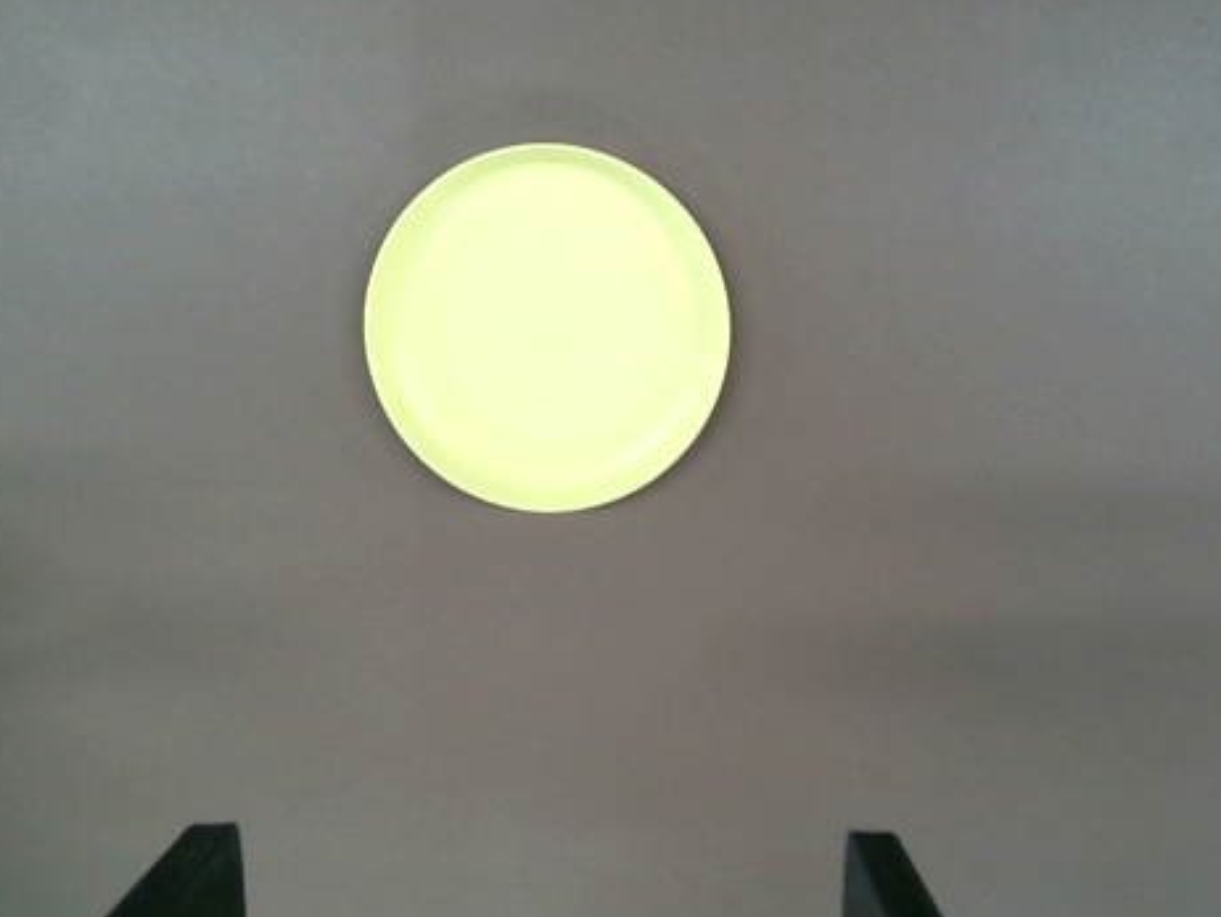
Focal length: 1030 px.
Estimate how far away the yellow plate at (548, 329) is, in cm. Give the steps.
Actual size ~ 18.4 cm
Edge pixels: (547, 146), (547, 511)
Size in the image = 511 - 146 = 365 px
Distance = focal length * actual size / size in the image = 1030 * 18.4 / 365 = 51.9 cm
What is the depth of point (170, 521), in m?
0.555
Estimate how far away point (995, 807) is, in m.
0.585
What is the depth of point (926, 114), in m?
0.502
